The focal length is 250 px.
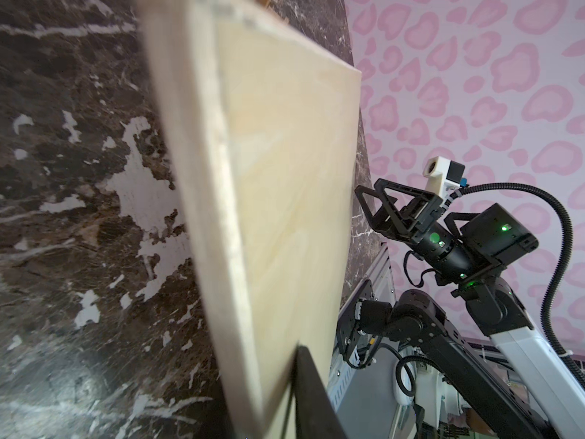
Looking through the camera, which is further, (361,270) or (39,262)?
(361,270)

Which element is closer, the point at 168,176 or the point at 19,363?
the point at 19,363

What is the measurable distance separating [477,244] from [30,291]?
49.7 cm

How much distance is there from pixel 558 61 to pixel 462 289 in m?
0.498

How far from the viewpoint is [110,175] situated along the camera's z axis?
0.170 meters

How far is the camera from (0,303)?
0.122m

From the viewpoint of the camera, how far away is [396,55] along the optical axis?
0.672 meters

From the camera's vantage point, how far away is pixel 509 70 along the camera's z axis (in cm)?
57.7

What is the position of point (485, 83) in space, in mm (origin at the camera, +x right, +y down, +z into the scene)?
(433, -289, 602)

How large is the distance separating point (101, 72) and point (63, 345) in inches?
7.09

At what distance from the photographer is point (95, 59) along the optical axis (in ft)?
0.545

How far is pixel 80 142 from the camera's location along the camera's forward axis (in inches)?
6.14

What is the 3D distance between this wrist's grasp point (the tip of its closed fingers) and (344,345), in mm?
423

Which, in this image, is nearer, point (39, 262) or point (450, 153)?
point (39, 262)

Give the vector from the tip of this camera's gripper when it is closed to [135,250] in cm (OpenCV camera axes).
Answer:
(-11.4, -2.7, 8.7)

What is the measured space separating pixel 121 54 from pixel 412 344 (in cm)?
53.5

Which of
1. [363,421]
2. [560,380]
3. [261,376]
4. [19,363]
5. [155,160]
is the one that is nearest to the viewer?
[261,376]

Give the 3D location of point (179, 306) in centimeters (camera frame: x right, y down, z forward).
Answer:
(-10.1, 7.3, 21.0)

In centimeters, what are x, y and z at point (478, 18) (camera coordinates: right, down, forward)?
(40.3, -41.2, 58.0)

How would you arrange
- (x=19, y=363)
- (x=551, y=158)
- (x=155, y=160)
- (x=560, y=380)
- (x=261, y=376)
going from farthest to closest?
(x=551, y=158), (x=560, y=380), (x=155, y=160), (x=19, y=363), (x=261, y=376)

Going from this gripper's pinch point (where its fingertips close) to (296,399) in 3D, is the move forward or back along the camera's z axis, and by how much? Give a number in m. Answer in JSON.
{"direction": "back", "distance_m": 0.021}

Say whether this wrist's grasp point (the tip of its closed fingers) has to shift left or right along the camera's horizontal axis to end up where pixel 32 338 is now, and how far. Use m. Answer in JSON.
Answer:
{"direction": "left", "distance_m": 0.146}

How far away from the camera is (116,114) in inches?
6.92

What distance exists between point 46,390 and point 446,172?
485 mm

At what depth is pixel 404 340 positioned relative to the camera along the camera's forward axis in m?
0.448

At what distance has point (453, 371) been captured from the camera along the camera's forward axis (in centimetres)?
41.5

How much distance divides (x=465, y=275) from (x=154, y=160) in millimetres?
445
